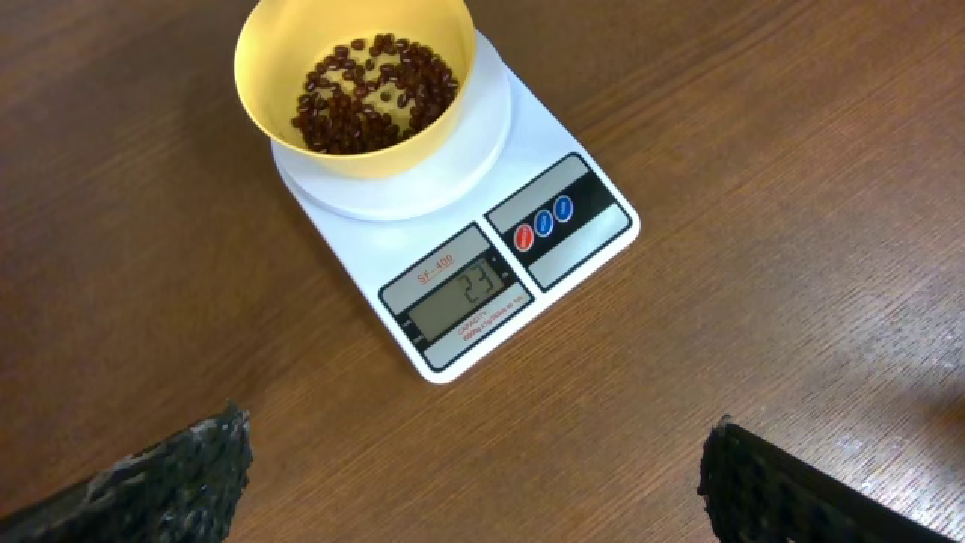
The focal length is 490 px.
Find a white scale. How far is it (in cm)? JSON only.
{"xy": [468, 239], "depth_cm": 27.6}
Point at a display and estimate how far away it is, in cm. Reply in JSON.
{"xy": [474, 285], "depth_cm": 27.1}
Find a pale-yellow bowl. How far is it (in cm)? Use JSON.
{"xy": [293, 30], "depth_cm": 26.5}
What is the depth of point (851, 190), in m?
0.301
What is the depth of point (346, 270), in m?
0.273
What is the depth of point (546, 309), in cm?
28.5
